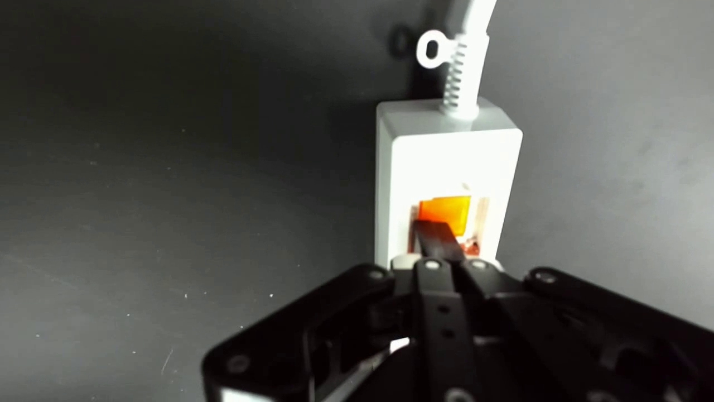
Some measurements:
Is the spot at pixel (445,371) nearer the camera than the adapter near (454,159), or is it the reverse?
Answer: the spot at pixel (445,371)
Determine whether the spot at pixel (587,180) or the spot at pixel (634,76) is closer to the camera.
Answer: Going with the spot at pixel (634,76).
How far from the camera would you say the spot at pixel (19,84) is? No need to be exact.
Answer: The depth is 157 millimetres.
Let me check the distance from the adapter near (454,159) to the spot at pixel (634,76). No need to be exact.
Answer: ~101 millimetres
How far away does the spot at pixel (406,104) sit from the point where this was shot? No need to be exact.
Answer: Around 174 millimetres.
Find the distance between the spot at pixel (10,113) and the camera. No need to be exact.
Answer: Maybe 162 millimetres.
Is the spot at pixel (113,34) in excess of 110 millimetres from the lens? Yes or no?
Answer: yes
